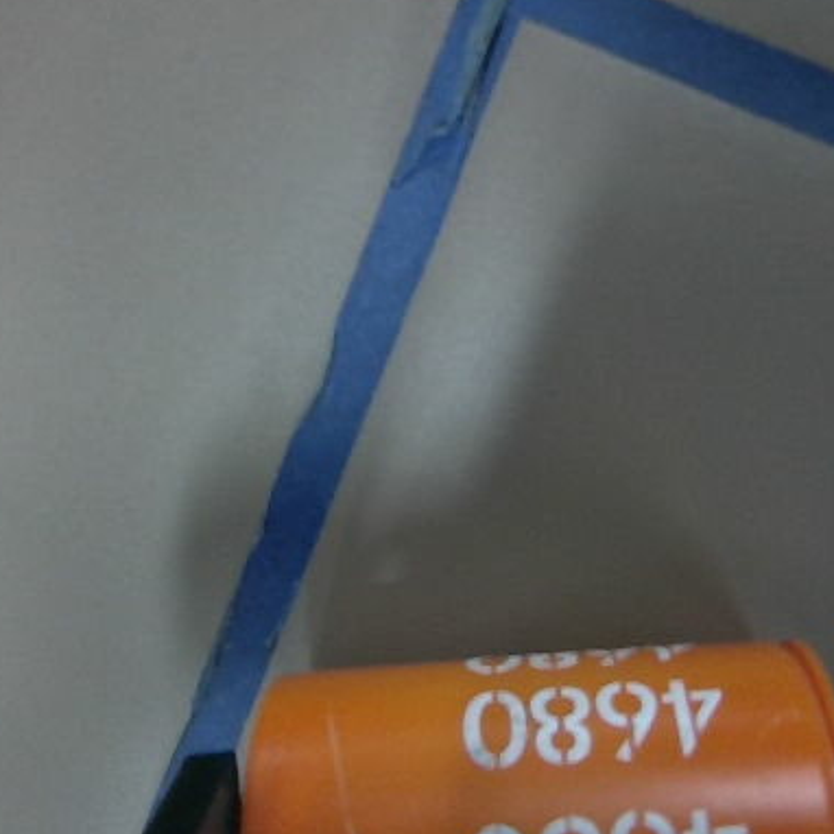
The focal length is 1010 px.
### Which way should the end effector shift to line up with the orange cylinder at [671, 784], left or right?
Right

